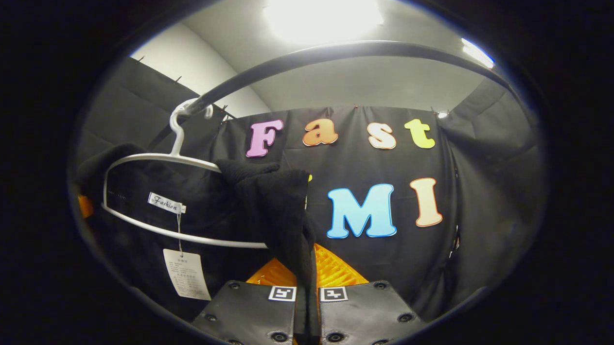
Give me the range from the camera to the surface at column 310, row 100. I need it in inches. 103.7 in.
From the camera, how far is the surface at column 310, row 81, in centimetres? 215.9 cm.
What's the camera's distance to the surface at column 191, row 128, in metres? 0.900 m.
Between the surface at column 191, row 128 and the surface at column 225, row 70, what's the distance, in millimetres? 1688 mm.
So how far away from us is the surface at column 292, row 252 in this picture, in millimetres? 95 mm.
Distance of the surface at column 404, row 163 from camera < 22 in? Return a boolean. False
